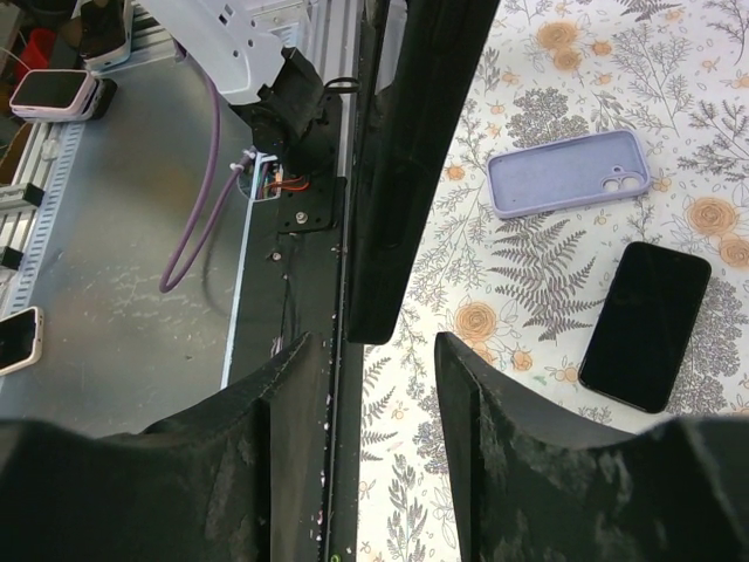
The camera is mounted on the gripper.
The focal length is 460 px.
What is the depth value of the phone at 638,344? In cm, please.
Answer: ~39.6 cm.
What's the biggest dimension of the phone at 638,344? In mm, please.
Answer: ~146 mm.
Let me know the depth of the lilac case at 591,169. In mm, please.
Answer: ~467 mm.
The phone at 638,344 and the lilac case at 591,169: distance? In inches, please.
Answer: ~7.3 in.
